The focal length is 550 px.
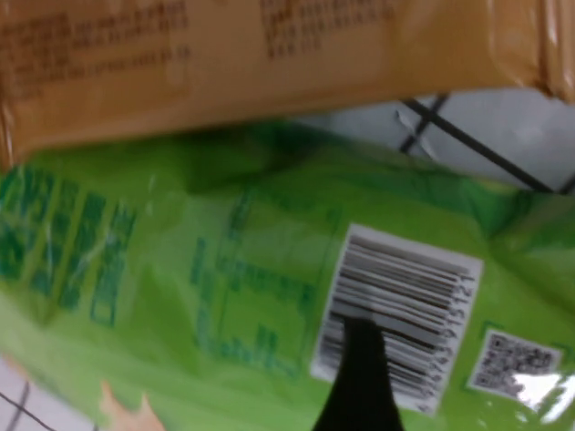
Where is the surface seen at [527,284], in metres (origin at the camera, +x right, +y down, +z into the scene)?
(0.050, 0.015, 0.116)

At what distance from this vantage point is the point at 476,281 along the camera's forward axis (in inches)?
4.58

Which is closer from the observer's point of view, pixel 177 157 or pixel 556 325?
pixel 556 325

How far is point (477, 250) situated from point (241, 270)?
2.04 inches

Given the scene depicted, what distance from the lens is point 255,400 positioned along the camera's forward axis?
0.436ft

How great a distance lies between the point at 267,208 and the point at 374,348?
4.3 centimetres

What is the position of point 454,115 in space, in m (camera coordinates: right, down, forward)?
(0.044, -0.026, 0.146)

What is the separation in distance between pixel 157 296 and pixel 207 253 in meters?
0.016

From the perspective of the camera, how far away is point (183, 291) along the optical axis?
0.420 feet

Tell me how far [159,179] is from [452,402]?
8.4 centimetres

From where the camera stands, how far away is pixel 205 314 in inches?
5.03

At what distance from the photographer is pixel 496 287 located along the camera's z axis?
116 mm

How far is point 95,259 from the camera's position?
132 millimetres

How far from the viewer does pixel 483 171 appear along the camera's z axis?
149 millimetres

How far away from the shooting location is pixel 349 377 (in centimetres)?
8.7

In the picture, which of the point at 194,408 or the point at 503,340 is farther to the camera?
the point at 194,408

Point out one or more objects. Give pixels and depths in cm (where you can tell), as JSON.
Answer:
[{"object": "tan wrapper", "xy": [272, 53]}, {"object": "green packet", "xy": [226, 300], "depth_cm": 12.6}]
